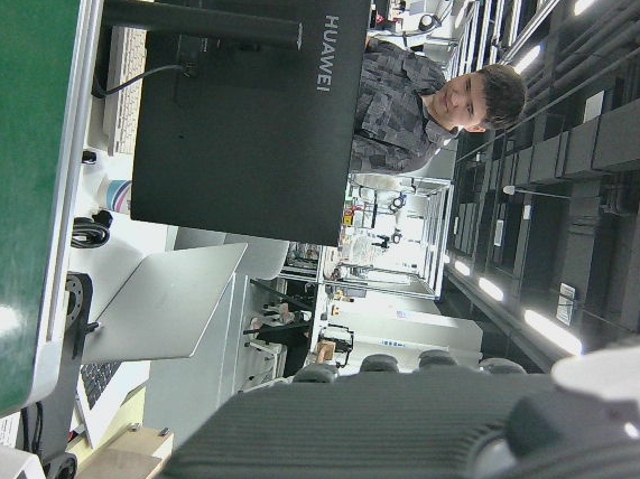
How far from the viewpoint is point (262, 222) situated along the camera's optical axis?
776 mm

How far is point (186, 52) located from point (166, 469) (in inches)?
29.55

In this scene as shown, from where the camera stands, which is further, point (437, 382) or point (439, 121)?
point (439, 121)

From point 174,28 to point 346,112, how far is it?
0.256 m

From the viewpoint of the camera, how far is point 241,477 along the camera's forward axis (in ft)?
0.284

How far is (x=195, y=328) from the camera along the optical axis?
820 mm

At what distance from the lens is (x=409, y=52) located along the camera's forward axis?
1504 mm

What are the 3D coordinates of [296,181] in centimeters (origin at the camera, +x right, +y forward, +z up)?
(-3.4, 75.9, 8.4)

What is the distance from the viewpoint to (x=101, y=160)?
0.806 metres

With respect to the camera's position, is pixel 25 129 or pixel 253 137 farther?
pixel 253 137

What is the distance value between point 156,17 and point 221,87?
4.94 inches

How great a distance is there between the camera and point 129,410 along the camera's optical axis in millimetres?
1046

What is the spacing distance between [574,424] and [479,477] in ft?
0.053

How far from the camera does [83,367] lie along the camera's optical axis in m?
0.879

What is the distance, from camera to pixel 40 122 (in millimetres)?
288

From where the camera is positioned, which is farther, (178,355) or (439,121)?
(439,121)

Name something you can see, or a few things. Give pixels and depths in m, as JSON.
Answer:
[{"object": "dark monitor", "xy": [254, 86], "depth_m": 0.751}]

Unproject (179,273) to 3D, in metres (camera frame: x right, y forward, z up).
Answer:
(-0.247, 0.925, -0.060)
